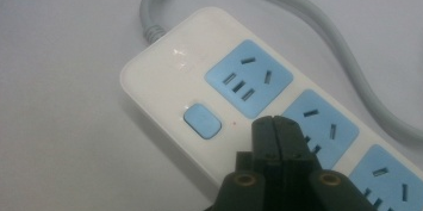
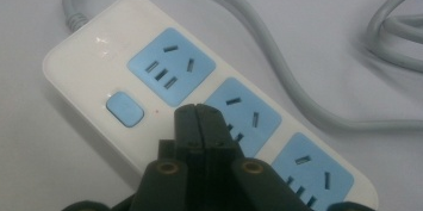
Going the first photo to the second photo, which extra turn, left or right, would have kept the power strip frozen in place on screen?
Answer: left
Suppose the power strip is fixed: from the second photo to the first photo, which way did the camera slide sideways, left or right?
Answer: left
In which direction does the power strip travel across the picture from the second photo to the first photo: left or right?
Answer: right
